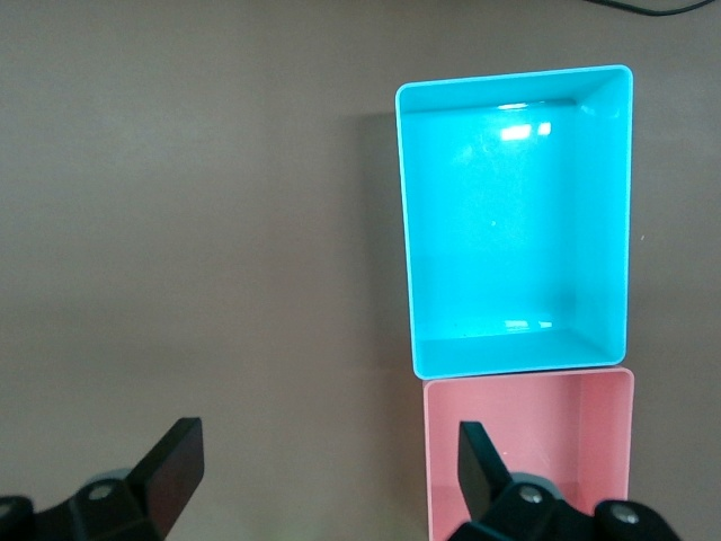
### Under 100 centimetres from the camera, the spot at column 51, row 169? Write 1 for yes and 0 for no.
1

### What depth would a depth sensor at the camera report for the spot at column 334, row 194?
56 centimetres

### Give me the depth of the spot at column 603, row 97.
48 centimetres

### Is the spot at column 178, row 360 less than 98 centimetres from the camera? Write 1 for yes and 0 for no.
1

### Let me know the depth of the spot at column 123, row 272.
59 centimetres

### The spot at column 123, row 272 and the spot at column 127, row 386: distance?
16 centimetres

### i need the depth for the spot at column 127, row 386
61 centimetres

